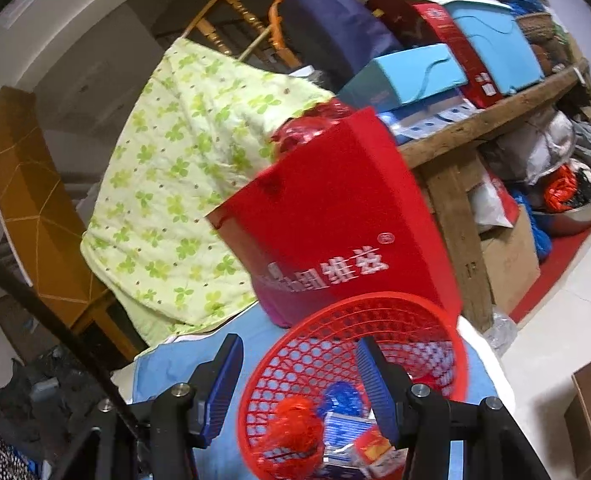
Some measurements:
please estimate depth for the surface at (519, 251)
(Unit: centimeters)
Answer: about 59.8 cm
